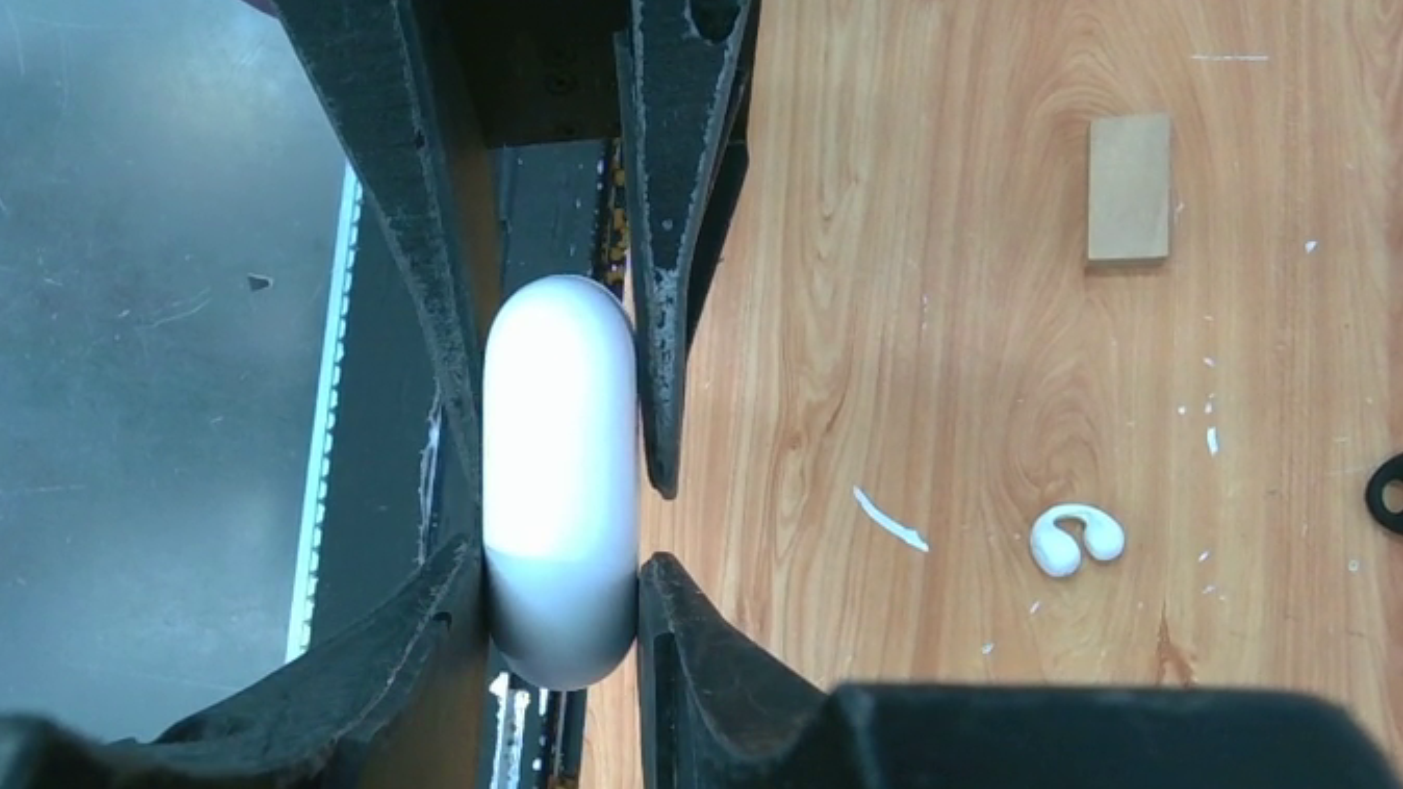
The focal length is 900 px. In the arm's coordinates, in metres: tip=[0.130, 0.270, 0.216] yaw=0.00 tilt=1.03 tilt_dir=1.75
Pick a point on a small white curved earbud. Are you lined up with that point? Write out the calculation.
Small white curved earbud: pixel (1052, 542)
Spot straight below the gripper: (563, 563)
Offset right in the image ≈ 0.105 m
Offset up in the image ≈ 0.007 m
Image right, in the arm's axes = (cos(yaw), sin(yaw)) = (cos(0.00), sin(0.00)) = (1.000, 0.000)
Image up, in the arm's axes = (-sin(yaw), cos(yaw)) = (0.000, 1.000)
Move = offset right × image right + offset up × image up = 0.105 × (1.000, 0.000) + 0.007 × (0.000, 1.000) = (0.105, 0.007) m
Target = tip + move = (0.130, 0.270) + (0.105, 0.007) = (0.235, 0.277) m
Length of the move = √(0.105² + 0.007²) = 0.105 m
Lined up (within 0.02 m)? 0.105 ≥ 0.02, so no
